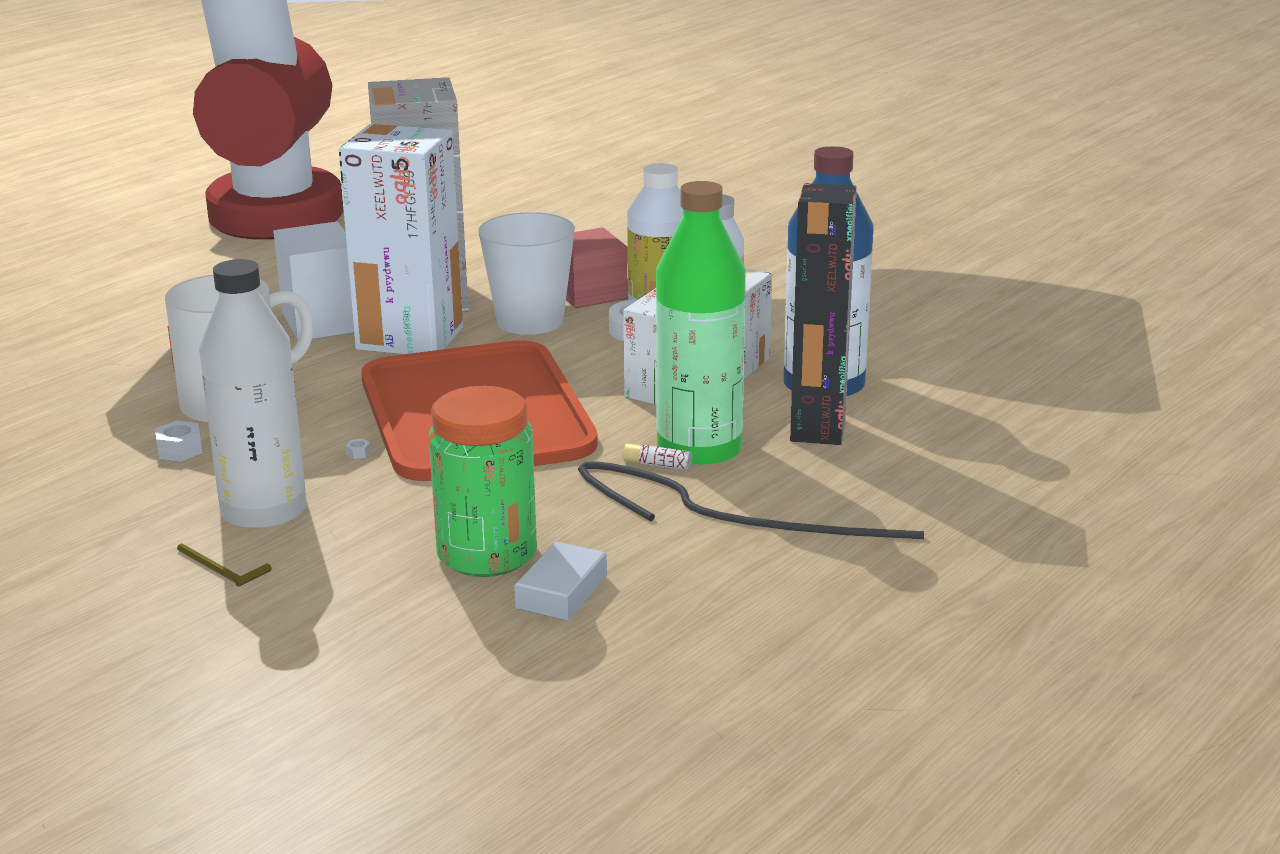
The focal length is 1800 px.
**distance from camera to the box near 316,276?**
153 centimeters from the camera.

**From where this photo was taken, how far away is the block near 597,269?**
160 centimeters.

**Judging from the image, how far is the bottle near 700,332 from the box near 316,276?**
Roughly 40 centimeters.

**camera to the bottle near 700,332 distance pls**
Close to 129 centimeters.

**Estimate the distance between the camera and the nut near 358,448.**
It's about 135 centimeters away.

